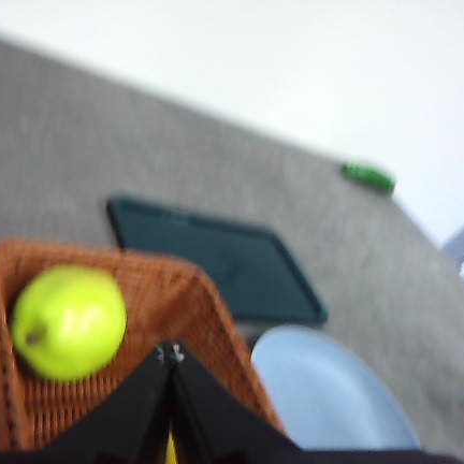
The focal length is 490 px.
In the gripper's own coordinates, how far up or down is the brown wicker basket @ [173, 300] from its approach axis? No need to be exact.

Shift 11 cm down.

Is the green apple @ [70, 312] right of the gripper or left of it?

Left, that's it.

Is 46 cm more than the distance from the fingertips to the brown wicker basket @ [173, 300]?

yes

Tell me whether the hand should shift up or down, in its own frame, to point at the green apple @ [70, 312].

Go down.

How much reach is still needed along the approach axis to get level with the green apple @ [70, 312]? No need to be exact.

Approx. 15 cm.

